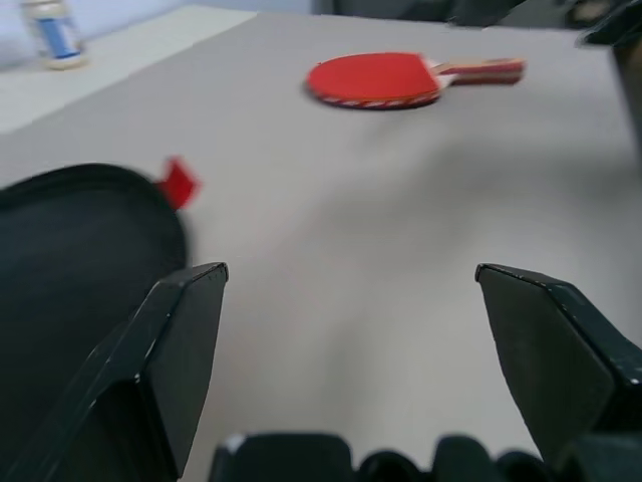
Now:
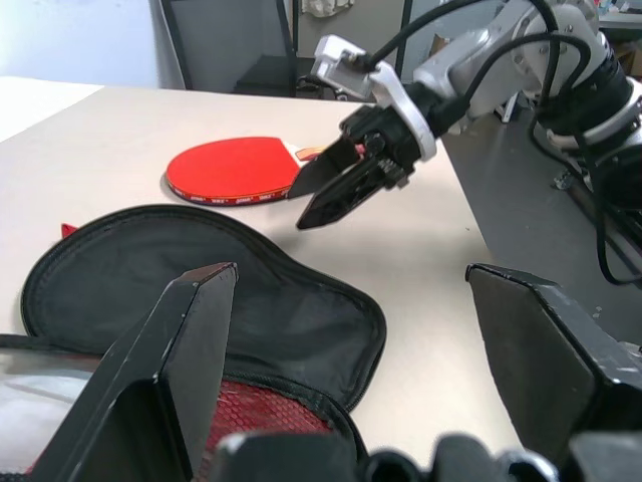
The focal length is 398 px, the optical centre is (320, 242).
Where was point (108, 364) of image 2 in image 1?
on the gripper
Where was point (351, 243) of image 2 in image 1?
[478, 148]
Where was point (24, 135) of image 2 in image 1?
[193, 49]
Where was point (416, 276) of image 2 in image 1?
[547, 183]
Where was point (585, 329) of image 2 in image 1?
on the gripper
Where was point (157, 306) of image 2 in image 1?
on the gripper
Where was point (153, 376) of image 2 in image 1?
on the gripper
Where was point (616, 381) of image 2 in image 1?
on the gripper
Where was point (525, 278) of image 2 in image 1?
on the gripper
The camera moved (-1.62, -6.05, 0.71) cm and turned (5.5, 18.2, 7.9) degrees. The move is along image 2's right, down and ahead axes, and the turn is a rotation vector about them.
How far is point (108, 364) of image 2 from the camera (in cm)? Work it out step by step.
In image 1: it moves with the camera, so can't triangulate
Depth by eye ≈ 6.1 cm
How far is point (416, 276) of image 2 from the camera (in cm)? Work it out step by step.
In image 1: (547, 183)
Lens distortion: small
Corrected for the turn = (547, 183) rotated by (-5.5, -18.2, -7.9) degrees = (393, 207)
Disparity in y = 207 - 276 = -69 px
Pixels from centre = 207 - 242 = -35 px
Depth = (focal length * move down - pixels from centre * move ahead) / disparity = (398 * (-6.05) - (-35) * 0.71) / (-69) = (-2407.9 - (-24.85)) / (-69) = -2383.05 / (-69) = 34.5 cm
